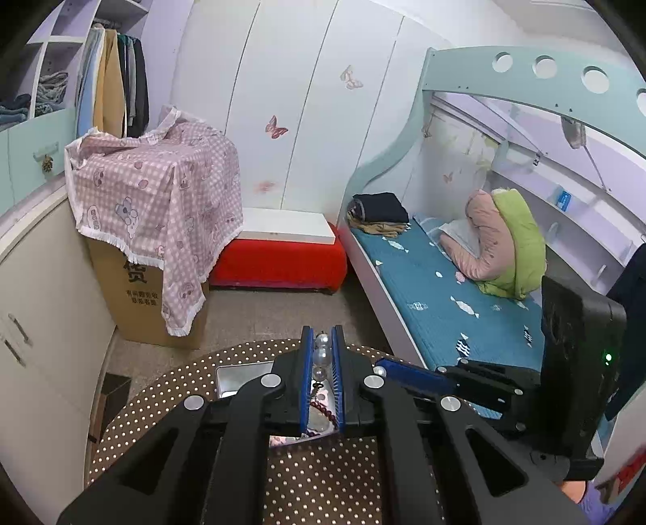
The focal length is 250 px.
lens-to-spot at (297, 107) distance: 115 cm
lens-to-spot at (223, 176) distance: 99 cm
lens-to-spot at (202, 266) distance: 84 cm
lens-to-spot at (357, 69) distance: 106 cm
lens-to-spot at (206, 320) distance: 119 cm
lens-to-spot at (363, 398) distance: 7 cm
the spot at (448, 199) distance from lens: 169 cm
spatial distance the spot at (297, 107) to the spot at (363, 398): 143 cm
